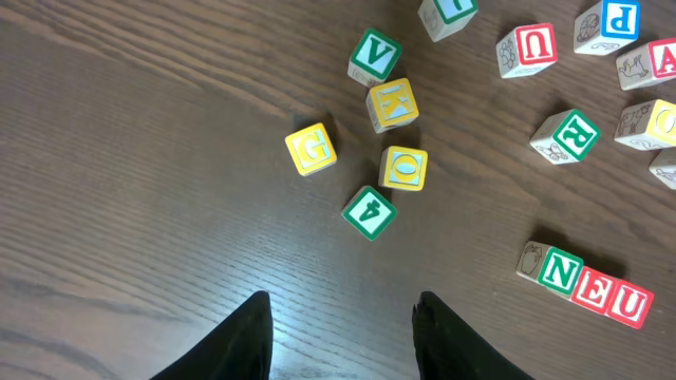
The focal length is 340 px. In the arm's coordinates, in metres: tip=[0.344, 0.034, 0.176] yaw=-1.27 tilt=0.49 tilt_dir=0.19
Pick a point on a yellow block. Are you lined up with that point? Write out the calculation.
Yellow block: pixel (308, 143)
Spot straight below the gripper: (325, 239)
Offset right in the image ~ -0.013 m
Offset up in the image ~ 0.073 m
Image right, in the arm's axes = (cos(yaw), sin(yaw)) = (cos(-1.27), sin(-1.27)) = (0.296, -0.955)
Image up, in the arm's axes = (-sin(yaw), cos(yaw)) = (0.955, 0.296)
Move = offset right * image right + offset up * image up = -0.013 * (0.296, -0.955) + 0.073 * (0.955, 0.296) = (0.066, 0.034) m
Target = tip + move = (0.344, 0.034) + (0.066, 0.034) = (0.410, 0.068) m
Distance to move = sqrt(0.066**2 + 0.034**2) = 0.074 m
Lined up (within 0.02 m)? 0.074 >= 0.02, so no
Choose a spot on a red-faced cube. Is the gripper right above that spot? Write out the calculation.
Red-faced cube: pixel (632, 299)
Spot straight below the gripper: (325, 239)
Offset right in the image ~ 0.233 m
Offset up in the image ~ -0.042 m
Image right, in the arm's axes = (cos(yaw), sin(yaw)) = (cos(-1.27), sin(-1.27)) = (0.296, -0.955)
Image up, in the arm's axes = (-sin(yaw), cos(yaw)) = (0.955, 0.296)
Move = offset right * image right + offset up * image up = 0.233 * (0.296, -0.955) + (-0.042) * (0.955, 0.296) = (0.029, -0.235) m
Target = tip + move = (0.344, 0.034) + (0.029, -0.235) = (0.373, -0.201) m
Distance to move = sqrt(0.029**2 + (-0.235)**2) = 0.237 m
Lined up (within 0.02 m)? 0.237 >= 0.02, so no
